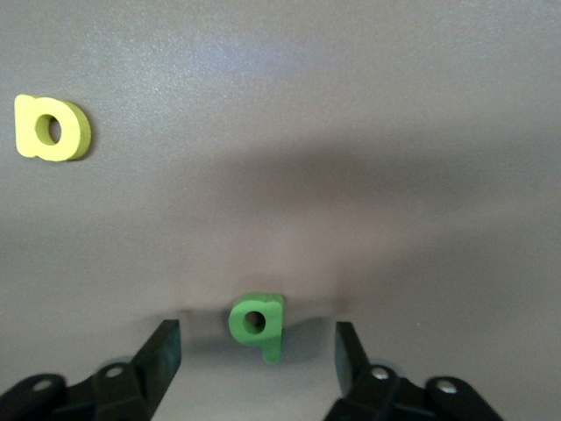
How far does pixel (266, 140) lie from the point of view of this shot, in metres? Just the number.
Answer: 0.140
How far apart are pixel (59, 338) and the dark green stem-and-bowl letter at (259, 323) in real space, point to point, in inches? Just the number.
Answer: 3.8
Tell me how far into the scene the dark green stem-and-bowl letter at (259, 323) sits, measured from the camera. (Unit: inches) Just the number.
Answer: 6.2
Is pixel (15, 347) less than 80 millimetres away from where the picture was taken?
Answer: No
